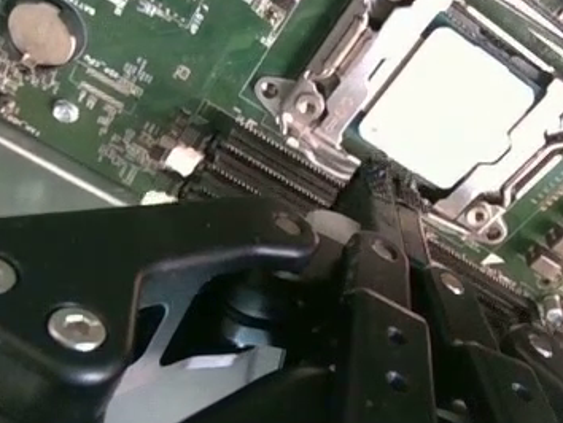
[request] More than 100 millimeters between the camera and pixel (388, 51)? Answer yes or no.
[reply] yes
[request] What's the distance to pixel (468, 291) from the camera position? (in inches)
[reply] 4.8 inches
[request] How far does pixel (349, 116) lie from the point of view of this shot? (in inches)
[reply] 7.7 inches
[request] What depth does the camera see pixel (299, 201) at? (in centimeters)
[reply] 22.4 centimeters
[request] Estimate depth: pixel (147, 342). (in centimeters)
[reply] 9.3 centimeters
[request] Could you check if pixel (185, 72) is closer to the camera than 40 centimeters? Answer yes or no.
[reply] yes
